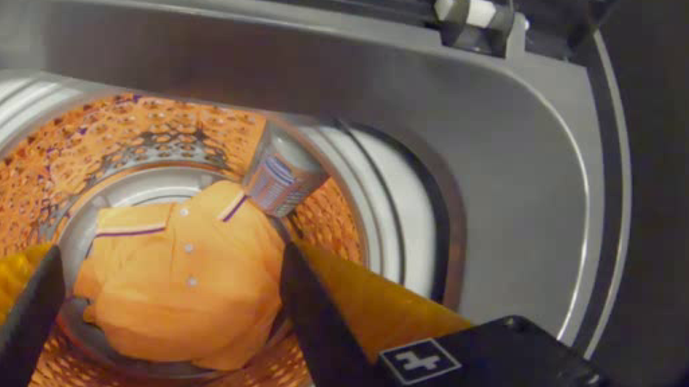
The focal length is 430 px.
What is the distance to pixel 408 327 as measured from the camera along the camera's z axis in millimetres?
113

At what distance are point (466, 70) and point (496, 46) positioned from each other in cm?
1.7

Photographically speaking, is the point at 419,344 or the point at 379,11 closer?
the point at 419,344

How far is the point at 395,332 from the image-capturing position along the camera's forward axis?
0.110 meters

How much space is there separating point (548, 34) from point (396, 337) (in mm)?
142

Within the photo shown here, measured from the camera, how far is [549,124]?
0.150 meters

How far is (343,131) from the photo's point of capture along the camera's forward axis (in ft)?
0.612

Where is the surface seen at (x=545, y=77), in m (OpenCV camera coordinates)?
(0.083, -0.042, 0.152)

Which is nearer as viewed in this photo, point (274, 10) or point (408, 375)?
point (408, 375)

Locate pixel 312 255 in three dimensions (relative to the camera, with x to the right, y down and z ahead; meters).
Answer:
(-0.010, 0.026, 0.156)

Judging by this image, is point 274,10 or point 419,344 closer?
point 419,344

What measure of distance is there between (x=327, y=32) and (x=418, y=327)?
0.336 feet

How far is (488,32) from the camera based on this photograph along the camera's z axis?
0.463 ft

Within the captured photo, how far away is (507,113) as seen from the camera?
0.510ft

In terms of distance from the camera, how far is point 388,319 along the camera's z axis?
11.7cm

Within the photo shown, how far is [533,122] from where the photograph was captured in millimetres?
153

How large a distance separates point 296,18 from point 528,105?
0.308 feet
